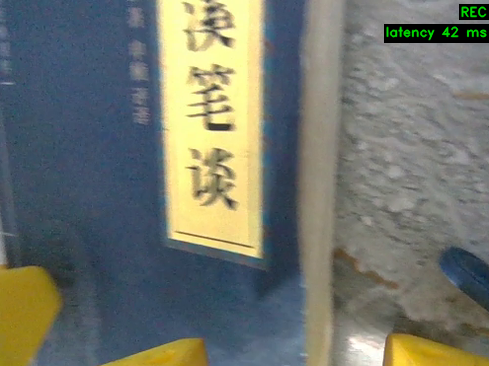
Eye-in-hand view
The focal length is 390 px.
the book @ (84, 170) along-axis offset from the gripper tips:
45 mm
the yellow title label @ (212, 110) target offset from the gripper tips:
Left by 21 mm, up by 53 mm, forward by 30 mm
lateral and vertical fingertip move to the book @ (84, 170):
Left by 66 mm, up by 32 mm
